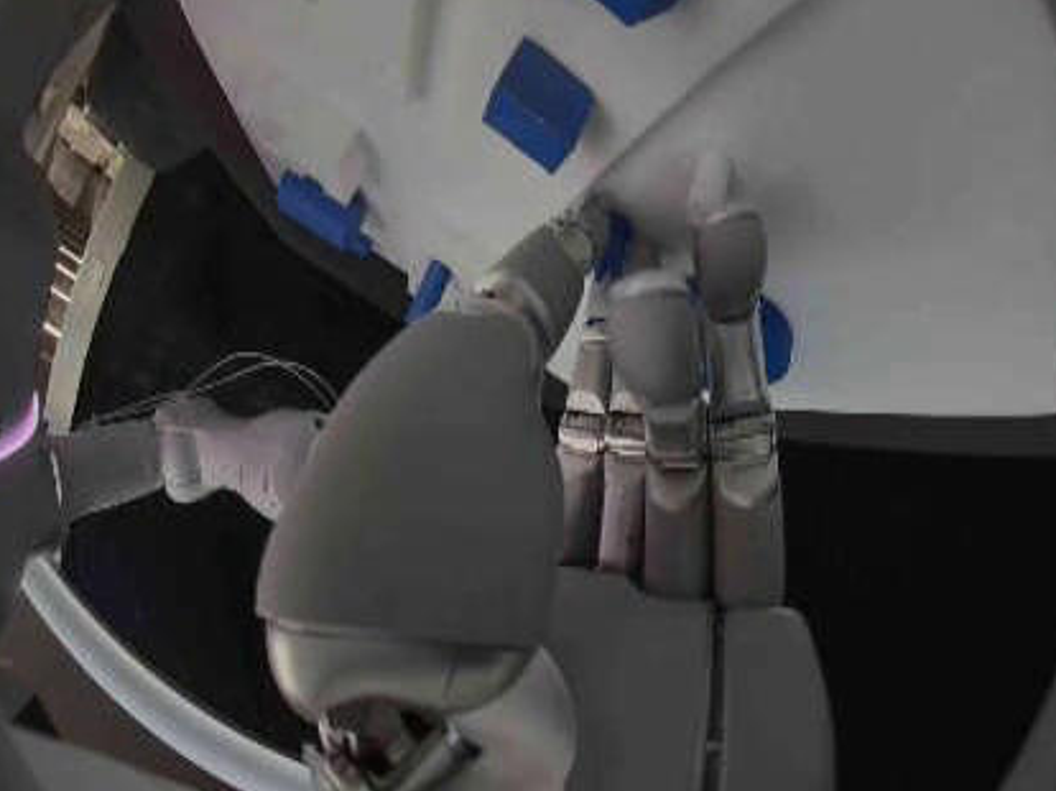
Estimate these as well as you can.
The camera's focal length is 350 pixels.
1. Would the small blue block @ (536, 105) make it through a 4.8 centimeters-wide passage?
Yes
